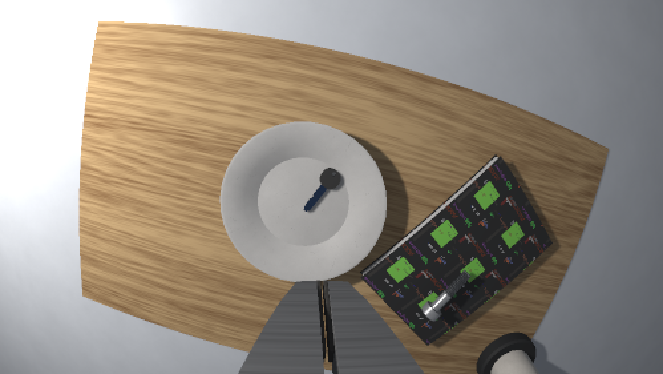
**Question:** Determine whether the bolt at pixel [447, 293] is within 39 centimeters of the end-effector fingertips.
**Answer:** yes

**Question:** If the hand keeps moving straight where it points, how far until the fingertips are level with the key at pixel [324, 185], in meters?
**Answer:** 0.229 meters

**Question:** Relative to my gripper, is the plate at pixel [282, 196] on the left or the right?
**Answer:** left

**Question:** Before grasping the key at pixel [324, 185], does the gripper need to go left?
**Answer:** no

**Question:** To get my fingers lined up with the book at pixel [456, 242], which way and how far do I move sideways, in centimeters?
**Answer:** 16.7 centimeters to the right

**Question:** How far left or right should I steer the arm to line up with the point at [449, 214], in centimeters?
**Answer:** 15.4 centimeters to the right

